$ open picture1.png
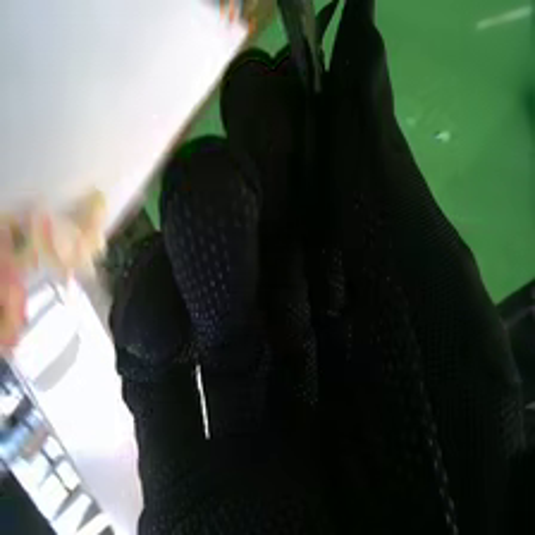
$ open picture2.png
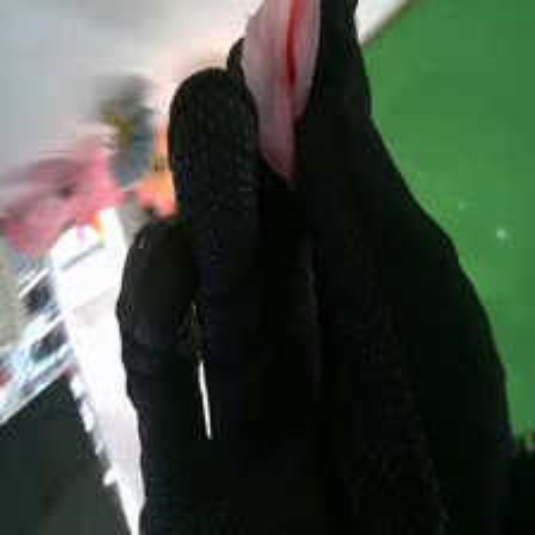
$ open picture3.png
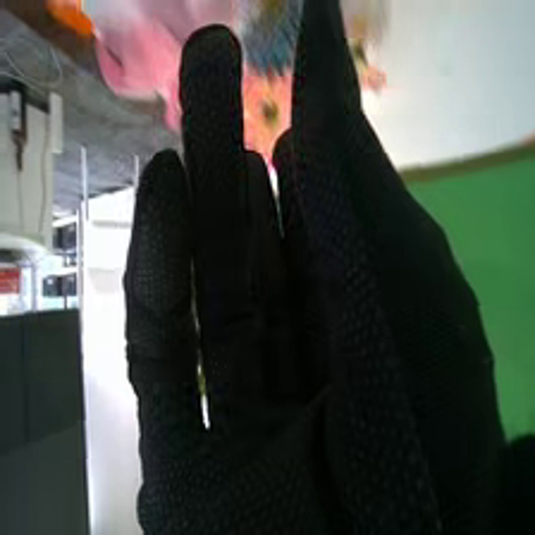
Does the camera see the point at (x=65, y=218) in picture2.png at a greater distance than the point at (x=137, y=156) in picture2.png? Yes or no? yes
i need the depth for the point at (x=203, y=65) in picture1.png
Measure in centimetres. Maybe 30.9 centimeters.
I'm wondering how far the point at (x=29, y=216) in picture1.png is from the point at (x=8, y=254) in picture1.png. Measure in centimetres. approx 2.1 centimeters
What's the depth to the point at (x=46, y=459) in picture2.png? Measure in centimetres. I'd estimate 60.5 centimeters.
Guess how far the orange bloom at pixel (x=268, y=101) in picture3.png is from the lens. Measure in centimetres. About 17.8 centimeters from the camera.
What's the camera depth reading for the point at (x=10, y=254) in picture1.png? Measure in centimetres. Depth: 20.0 centimeters.
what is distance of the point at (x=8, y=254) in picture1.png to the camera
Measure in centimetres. I'd say 20.0 centimeters.
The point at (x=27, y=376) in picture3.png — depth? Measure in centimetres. Looks like 54.1 centimeters.
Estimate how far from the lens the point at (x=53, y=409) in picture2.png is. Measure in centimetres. The camera is 64.4 centimeters from the point at (x=53, y=409) in picture2.png.
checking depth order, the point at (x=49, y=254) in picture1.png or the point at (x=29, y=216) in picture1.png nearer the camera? That would be the point at (x=29, y=216) in picture1.png.
